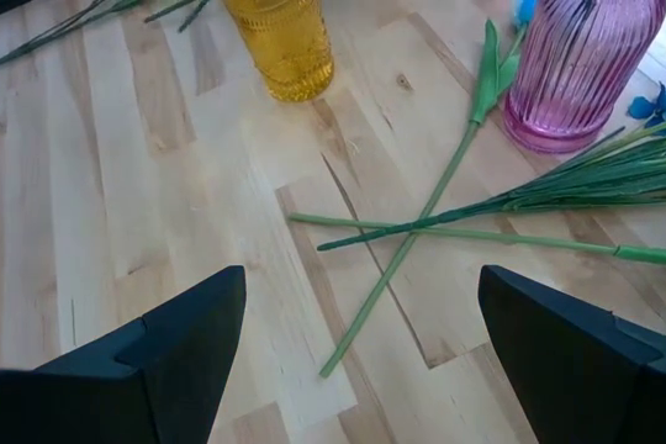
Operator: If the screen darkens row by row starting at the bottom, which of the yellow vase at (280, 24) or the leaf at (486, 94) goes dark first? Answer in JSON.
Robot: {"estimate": "the leaf"}
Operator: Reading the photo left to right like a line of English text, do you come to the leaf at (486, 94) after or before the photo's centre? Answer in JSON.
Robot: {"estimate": "after"}
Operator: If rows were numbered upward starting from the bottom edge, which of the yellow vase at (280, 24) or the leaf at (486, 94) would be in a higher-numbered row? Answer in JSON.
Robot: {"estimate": "the yellow vase"}
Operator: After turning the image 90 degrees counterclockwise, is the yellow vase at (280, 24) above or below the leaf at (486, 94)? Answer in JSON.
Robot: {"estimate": "below"}
